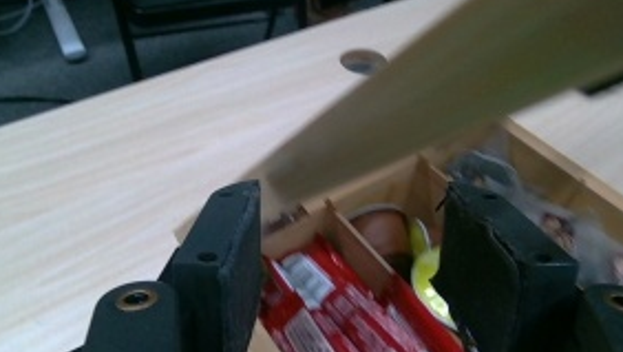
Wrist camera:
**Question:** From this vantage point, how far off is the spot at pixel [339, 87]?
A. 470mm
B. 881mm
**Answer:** A

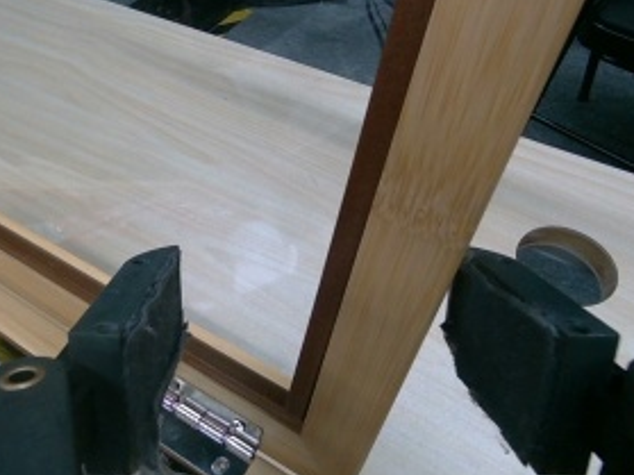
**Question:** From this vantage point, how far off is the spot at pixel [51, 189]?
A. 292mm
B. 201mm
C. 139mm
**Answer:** A

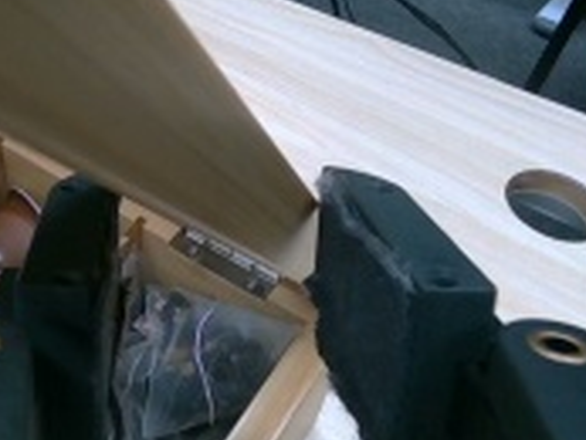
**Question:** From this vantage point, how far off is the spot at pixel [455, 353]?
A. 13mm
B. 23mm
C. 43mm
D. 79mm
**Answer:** D

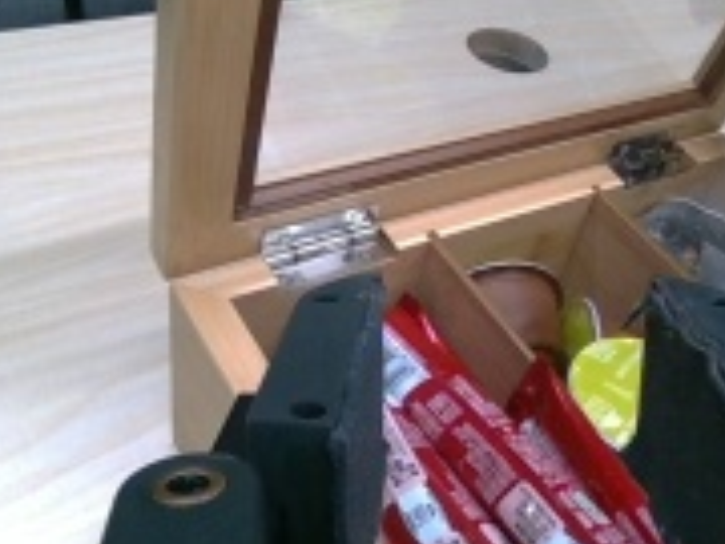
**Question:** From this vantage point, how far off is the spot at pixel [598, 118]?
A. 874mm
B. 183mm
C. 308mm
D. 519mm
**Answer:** C

